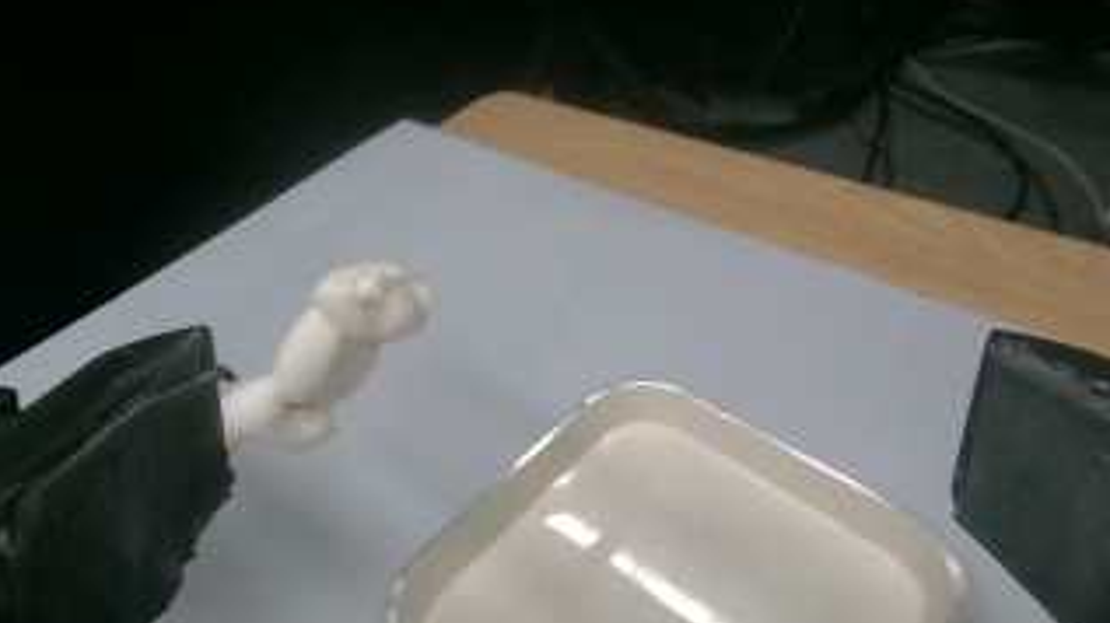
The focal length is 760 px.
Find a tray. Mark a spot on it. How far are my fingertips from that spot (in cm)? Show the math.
Where the fingertips would meet: at (570, 358), depth ≈ 11.2 cm
Tray: at (677, 586), depth ≈ 26.9 cm
Ahead = object depth - fingertip depth = 26.9 - 11.2 = 15.7 cm
Right of the fingertips ≈ 5.0 cm
Down from the fingertips ≈ 9.0 cm
Distance = sqrt(ahead^2 + right^2 + down^2) = sqrt(15.7^2 + 5.0^2 + 9.0^2) = 18.8 cm
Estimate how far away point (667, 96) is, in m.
1.60
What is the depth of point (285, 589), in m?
0.30
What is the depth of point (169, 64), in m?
0.83
